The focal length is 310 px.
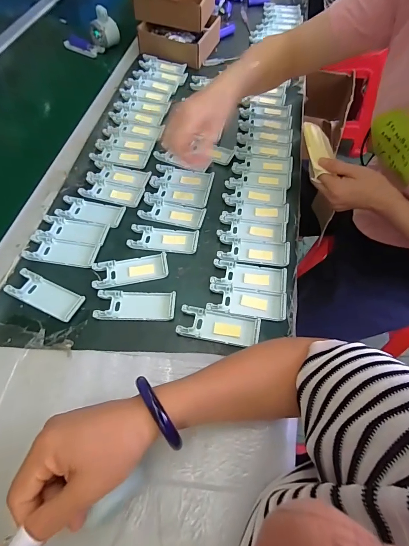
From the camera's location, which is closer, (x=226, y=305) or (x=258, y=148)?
(x=226, y=305)

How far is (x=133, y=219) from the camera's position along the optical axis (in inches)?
19.31

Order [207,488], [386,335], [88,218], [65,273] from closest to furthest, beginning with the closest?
1. [207,488]
2. [65,273]
3. [88,218]
4. [386,335]

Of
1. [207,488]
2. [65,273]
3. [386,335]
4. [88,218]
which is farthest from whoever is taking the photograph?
[386,335]

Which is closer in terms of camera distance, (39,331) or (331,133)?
(39,331)

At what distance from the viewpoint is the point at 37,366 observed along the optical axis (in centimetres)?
37.8

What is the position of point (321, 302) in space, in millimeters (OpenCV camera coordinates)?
(249, 62, 641)

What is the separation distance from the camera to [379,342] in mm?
920

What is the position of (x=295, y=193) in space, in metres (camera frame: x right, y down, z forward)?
(0.155, -0.135, 0.510)

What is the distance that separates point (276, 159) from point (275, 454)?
466mm

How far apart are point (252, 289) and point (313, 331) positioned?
28.5cm

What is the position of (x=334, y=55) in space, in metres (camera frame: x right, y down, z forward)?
(0.207, -0.345, 0.466)

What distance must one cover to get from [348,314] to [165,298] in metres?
0.392

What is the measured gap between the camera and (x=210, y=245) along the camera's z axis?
1.545ft

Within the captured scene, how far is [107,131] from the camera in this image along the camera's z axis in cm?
59.0

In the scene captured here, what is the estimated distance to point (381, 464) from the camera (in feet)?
0.554

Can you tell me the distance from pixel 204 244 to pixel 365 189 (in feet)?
0.803

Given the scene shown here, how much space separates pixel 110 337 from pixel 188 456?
0.164 metres

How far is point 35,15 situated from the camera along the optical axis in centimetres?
91.2

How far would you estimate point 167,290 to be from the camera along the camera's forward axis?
428 millimetres

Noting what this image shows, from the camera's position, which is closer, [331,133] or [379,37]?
[379,37]

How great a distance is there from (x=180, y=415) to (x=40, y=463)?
10.8 cm

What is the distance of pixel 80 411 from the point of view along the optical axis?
269mm
